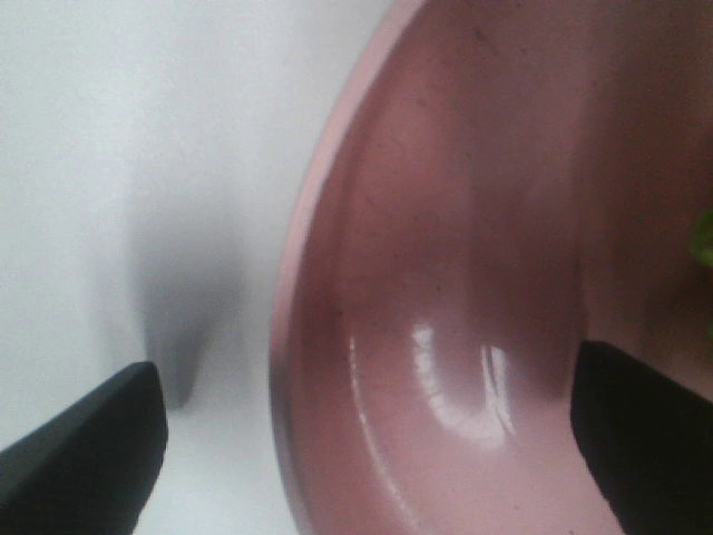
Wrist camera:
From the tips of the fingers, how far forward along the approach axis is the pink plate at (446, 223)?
0.3 in
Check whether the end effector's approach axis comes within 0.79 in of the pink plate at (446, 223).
no
